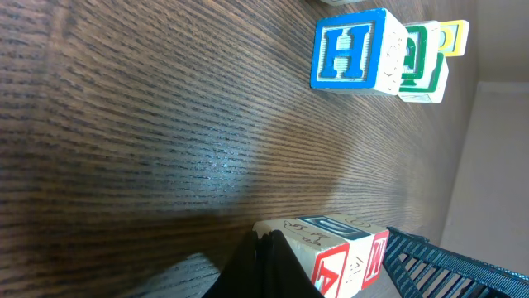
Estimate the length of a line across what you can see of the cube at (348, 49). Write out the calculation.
True span ≈ 4.0 cm
Edges: (314, 48), (404, 53)
Apparent span = √((404 - 314)² + (53 - 48)²) = 90 px
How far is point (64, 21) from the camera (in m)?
0.053
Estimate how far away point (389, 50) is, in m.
0.106
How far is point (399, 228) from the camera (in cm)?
31.6
